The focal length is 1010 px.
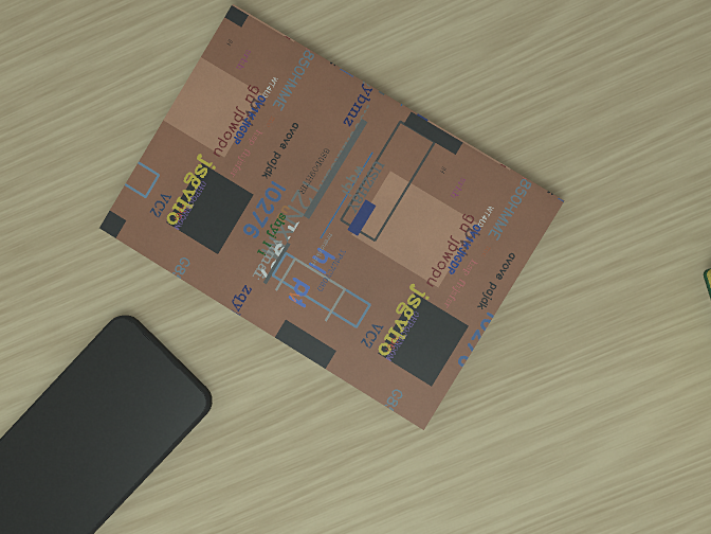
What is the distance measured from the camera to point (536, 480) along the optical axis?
51.9 centimetres

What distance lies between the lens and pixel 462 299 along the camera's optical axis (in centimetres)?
51.3

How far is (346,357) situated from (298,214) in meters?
0.077

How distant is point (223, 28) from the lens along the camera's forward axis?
524 millimetres

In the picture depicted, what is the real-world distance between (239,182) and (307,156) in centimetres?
3.8

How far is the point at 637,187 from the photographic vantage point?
0.516 m

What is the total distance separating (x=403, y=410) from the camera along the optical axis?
0.514 metres

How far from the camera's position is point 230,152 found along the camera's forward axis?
0.523m

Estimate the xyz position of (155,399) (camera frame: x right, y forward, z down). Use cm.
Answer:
(-10.5, 52.7, 6.9)

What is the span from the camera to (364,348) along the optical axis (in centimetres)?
51.6

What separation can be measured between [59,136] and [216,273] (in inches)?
4.54

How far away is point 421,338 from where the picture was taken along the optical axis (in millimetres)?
514

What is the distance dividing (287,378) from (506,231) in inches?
5.40

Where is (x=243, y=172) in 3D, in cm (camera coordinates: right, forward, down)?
(-5.8, 52.2, -4.9)
